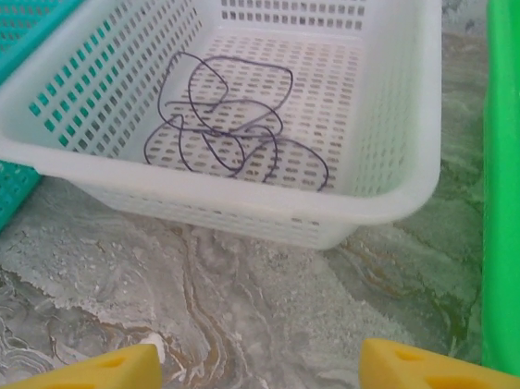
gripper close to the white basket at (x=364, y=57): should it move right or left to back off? left
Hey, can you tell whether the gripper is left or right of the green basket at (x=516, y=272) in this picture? left
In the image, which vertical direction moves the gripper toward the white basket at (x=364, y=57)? up
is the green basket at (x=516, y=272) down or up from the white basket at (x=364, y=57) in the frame down
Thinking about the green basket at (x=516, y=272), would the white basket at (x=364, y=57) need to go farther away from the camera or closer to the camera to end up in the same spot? closer
